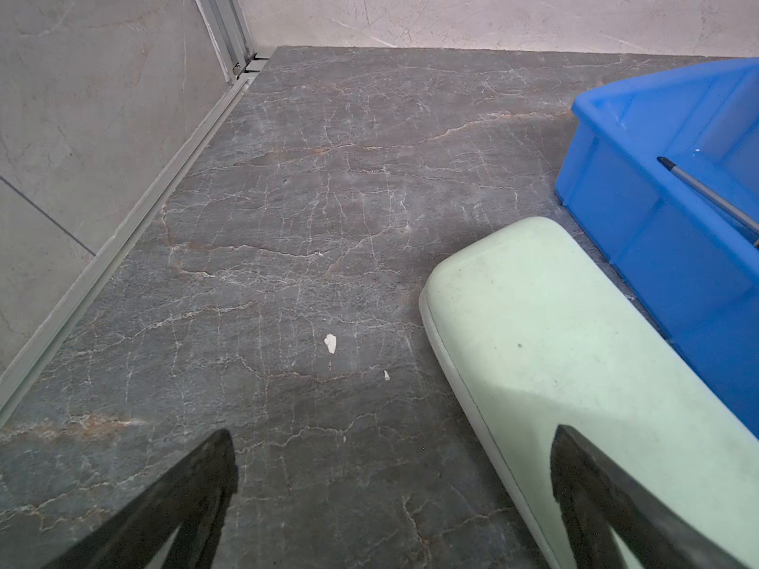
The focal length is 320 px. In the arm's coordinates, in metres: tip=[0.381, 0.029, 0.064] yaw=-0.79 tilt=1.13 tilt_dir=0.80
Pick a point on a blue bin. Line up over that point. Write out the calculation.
Blue bin: pixel (749, 125)
Where the gripper would land: (395, 485)
Offset right in the image ~ 0.233 m
Offset up in the image ~ 0.175 m
Image right, in the arm's axes = (cos(yaw), sin(yaw)) = (cos(-0.79), sin(-0.79)) = (0.704, -0.710)
Image up, in the arm's axes = (-sin(yaw), cos(yaw)) = (0.710, 0.704)
Move = offset right * image right + offset up * image up = 0.233 * (0.704, -0.710) + 0.175 * (0.710, 0.704) = (0.288, -0.042) m
Goal = tip + move = (0.381, 0.029) + (0.288, -0.042) = (0.669, -0.013) m
Distance to move = sqrt(0.288**2 + (-0.042)**2) = 0.291 m
Lined up before moving (within 0.02 m)? 0.291 >= 0.02, so no
